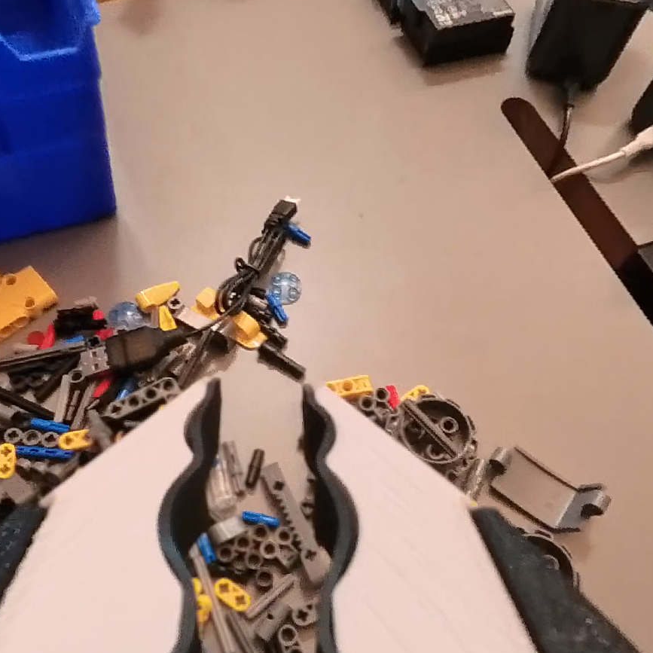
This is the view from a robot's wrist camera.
Looking through the camera, pixel (x=273, y=587) is about 22.3cm away.
The depth at pixel (x=88, y=458) is 23.5cm.
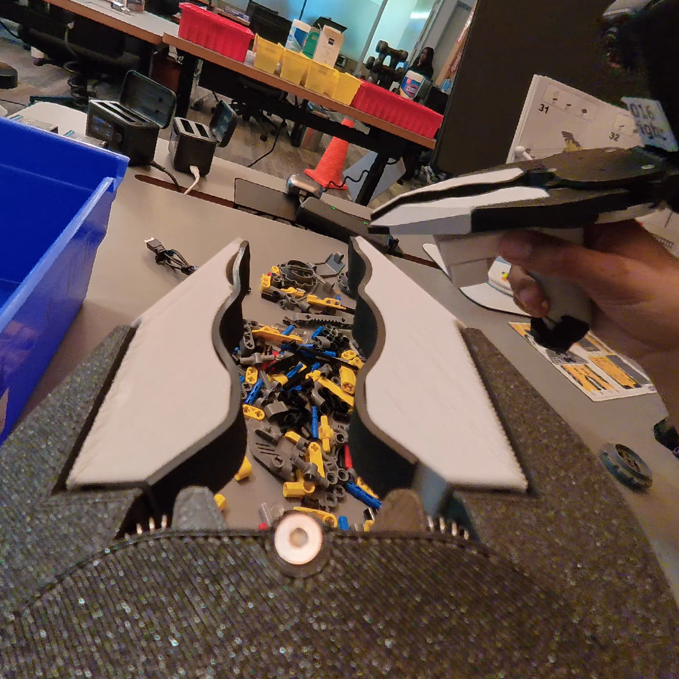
Looking through the camera, pixel (x=150, y=232) is about 35.0cm away.
The depth at pixel (x=300, y=100) is 167.8cm.
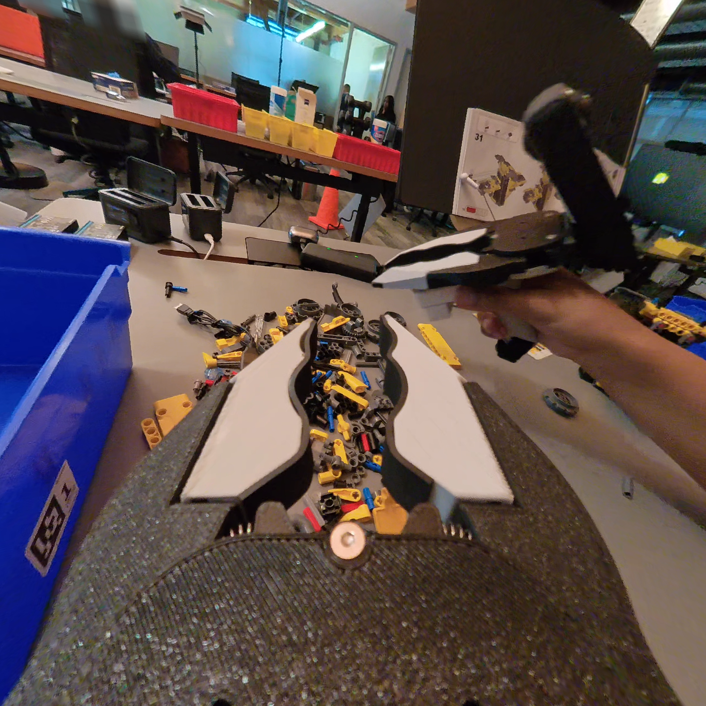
Looking through the camera, pixel (x=670, y=325) is about 34.7cm away.
The depth at pixel (x=284, y=437) is 7.6cm.
